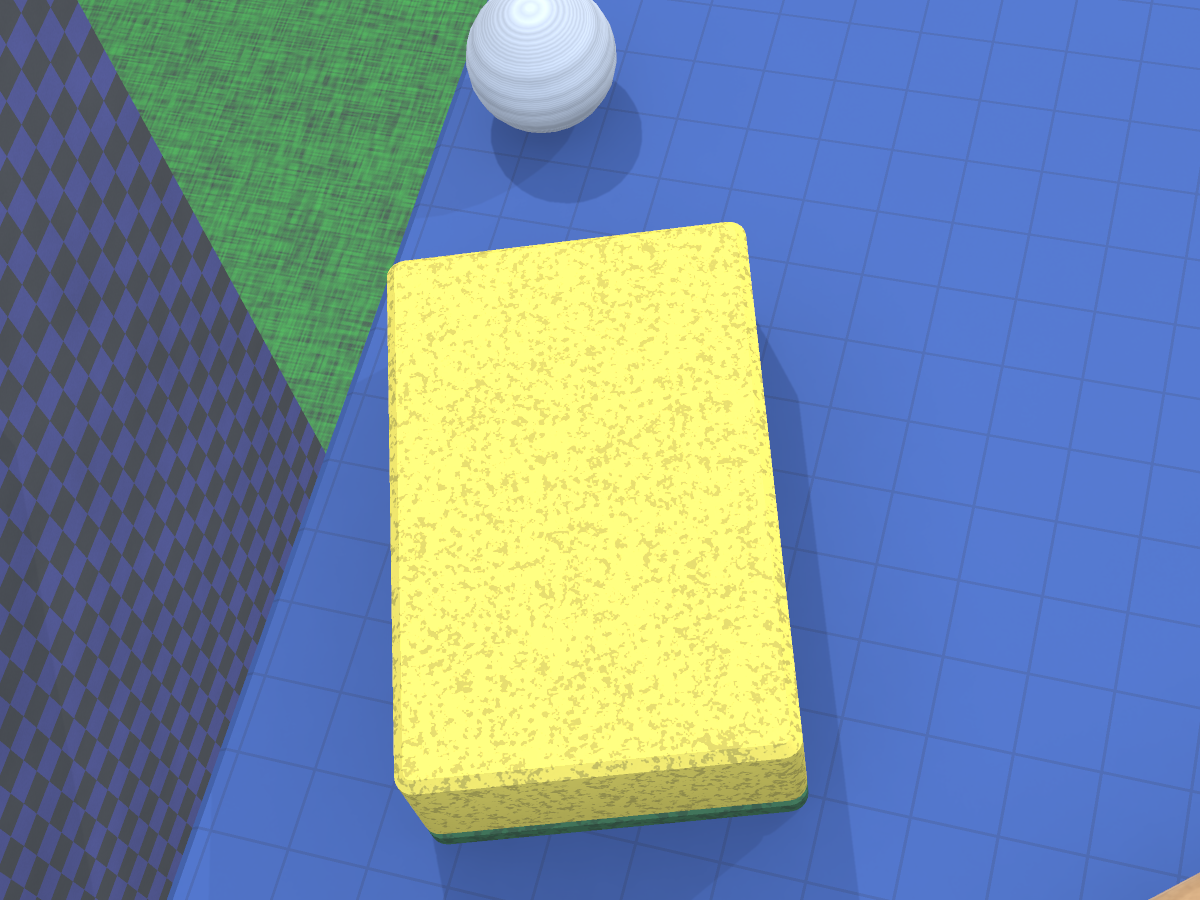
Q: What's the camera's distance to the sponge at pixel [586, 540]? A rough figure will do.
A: 368 mm.
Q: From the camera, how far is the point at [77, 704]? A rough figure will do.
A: 826 mm.
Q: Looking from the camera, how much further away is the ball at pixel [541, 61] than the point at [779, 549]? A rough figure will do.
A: 62 mm.
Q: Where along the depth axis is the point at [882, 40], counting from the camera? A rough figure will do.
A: 454 mm.
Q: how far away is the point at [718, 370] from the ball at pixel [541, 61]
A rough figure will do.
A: 89 mm.
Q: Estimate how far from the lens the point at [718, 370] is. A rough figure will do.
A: 381 mm.
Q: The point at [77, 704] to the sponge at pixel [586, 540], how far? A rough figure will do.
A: 513 mm.
